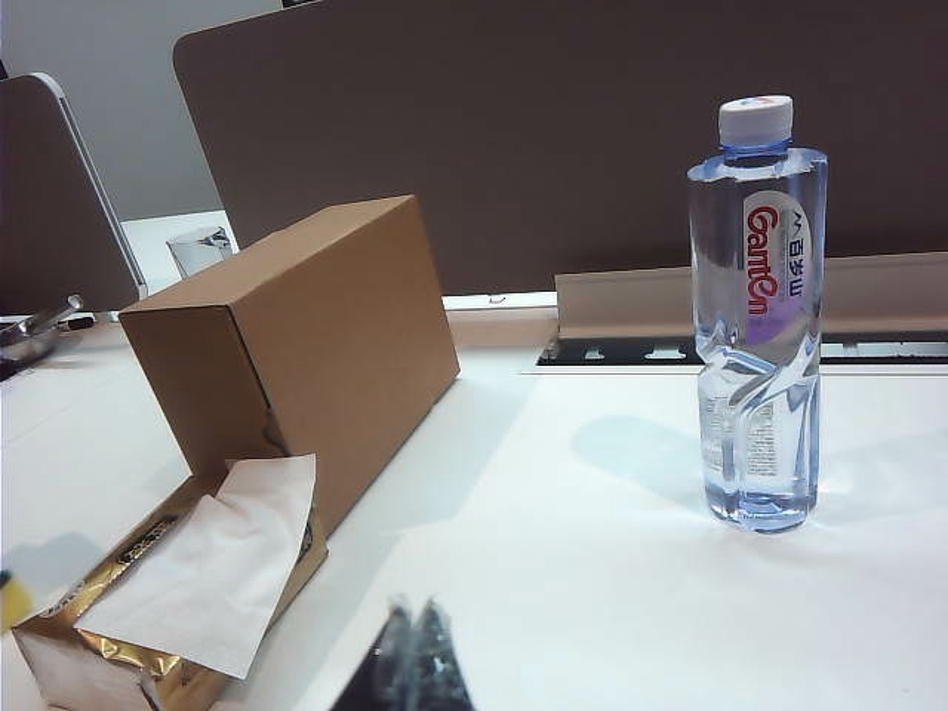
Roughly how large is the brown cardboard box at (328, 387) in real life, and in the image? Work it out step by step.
Real span ≈ 18.9 cm
Endpoints: (259, 243), (372, 477)
Apparent span = √((372 - 259)² + (477 - 243)²) = 260 px
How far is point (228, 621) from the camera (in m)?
0.338
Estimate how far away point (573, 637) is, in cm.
34.5
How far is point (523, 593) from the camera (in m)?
0.379
